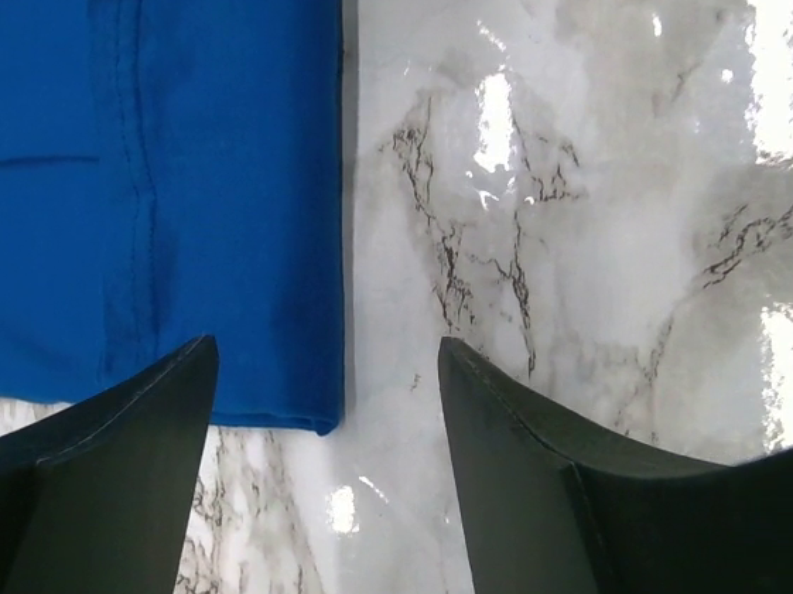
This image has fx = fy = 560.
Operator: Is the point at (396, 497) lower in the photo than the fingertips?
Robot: Yes.
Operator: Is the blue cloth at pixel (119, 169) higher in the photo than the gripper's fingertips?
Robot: Yes.
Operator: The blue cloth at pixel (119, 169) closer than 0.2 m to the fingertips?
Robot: Yes.
